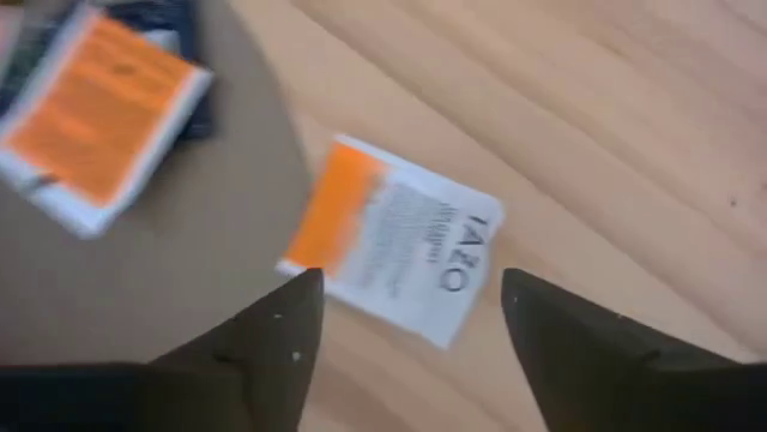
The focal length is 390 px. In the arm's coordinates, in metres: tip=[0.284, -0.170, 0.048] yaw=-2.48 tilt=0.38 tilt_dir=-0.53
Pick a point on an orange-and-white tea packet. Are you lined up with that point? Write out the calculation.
Orange-and-white tea packet: at (393, 240)
Where the gripper would land: (424, 260)
Error right in the image ≈ -0.014 m
Error up in the image ≈ 0.008 m
Image right, in the arm's axes = (cos(yaw), sin(yaw)) = (cos(-2.48), sin(-2.48)) = (-0.789, -0.614)
Image up, in the arm's axes = (-sin(yaw), cos(yaw)) = (0.614, -0.789)
Move = error right × image right + error up × image up = -0.014 × (-0.789, -0.614) + 0.008 × (0.614, -0.789) = (0.016, 0.002) m
Goal = tip + move = (0.284, -0.170) + (0.016, 0.002) = (0.300, -0.168) m
Length of the move = √(0.016² + 0.002²) = 0.016 m
Lined up (within 0.02 m)? 0.016 < 0.02, so yes
